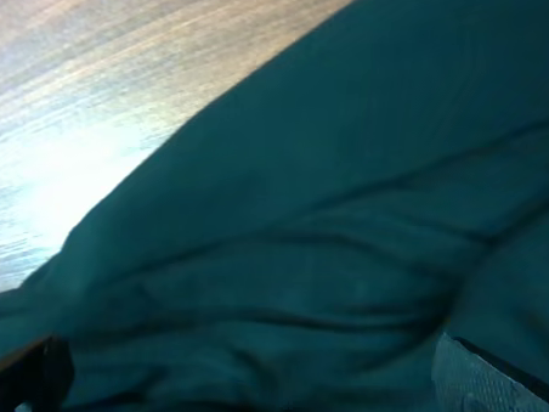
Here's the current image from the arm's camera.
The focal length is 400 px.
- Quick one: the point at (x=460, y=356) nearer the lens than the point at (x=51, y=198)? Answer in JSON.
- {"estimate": true}
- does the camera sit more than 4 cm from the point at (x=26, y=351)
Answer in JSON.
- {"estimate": true}
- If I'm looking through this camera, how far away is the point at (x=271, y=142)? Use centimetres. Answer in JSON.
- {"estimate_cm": 23.7}
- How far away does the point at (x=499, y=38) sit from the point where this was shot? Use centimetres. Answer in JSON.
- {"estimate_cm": 20.7}
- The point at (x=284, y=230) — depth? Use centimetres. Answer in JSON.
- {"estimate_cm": 22.9}
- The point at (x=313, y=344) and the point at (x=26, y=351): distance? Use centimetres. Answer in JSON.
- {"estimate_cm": 15.8}
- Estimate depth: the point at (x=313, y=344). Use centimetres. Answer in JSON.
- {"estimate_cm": 21.0}
